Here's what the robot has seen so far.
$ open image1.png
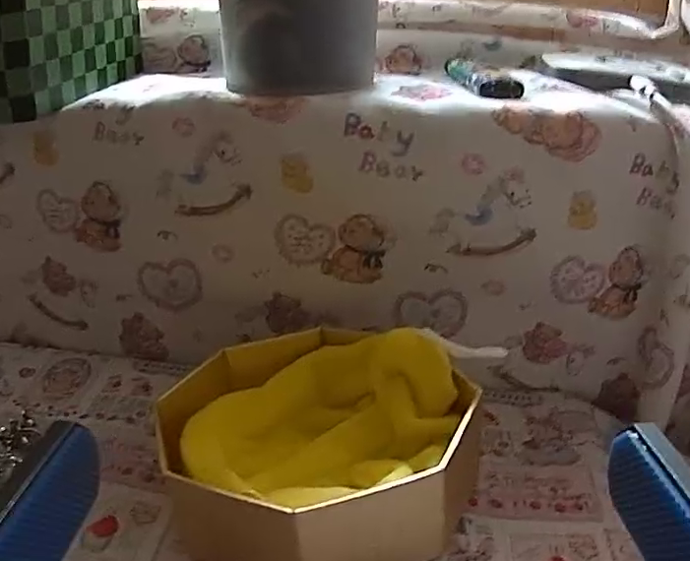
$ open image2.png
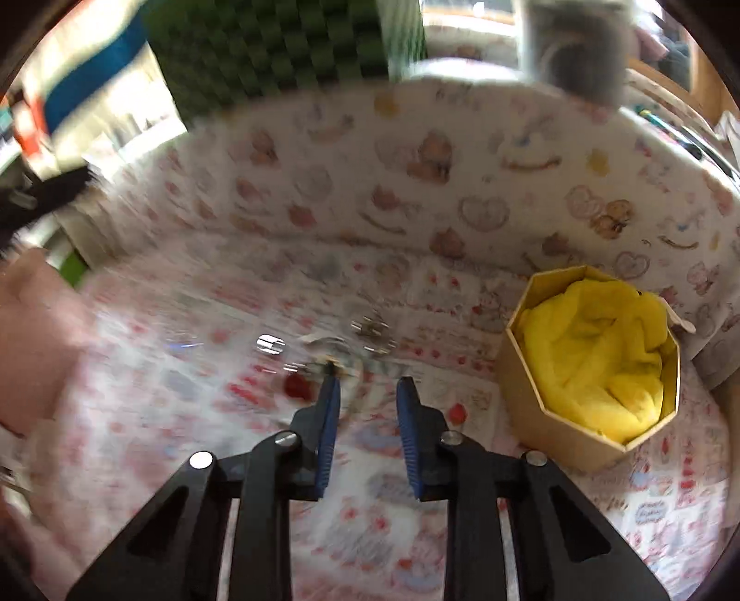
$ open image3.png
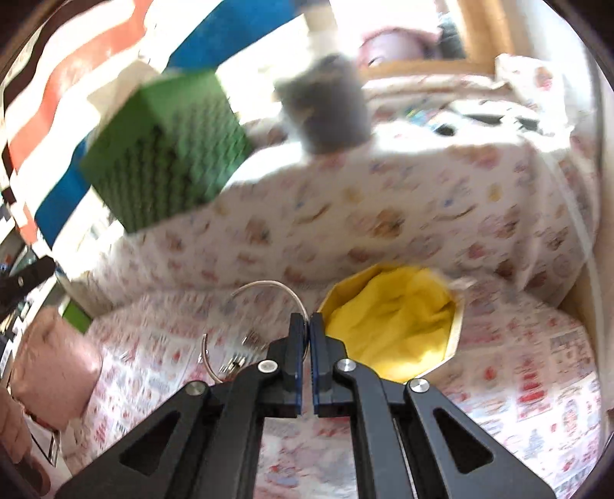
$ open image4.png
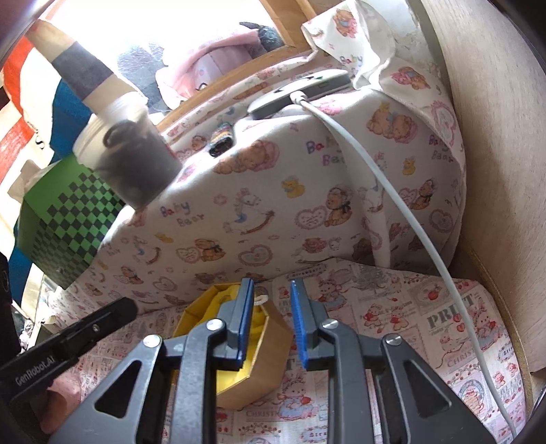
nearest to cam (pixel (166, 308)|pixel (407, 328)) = Pixel (407, 328).
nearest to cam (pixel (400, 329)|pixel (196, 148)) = Pixel (400, 329).
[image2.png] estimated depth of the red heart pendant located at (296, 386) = 0.167 metres.
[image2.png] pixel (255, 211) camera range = 0.249 metres.
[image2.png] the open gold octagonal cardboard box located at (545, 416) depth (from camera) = 0.100 metres.
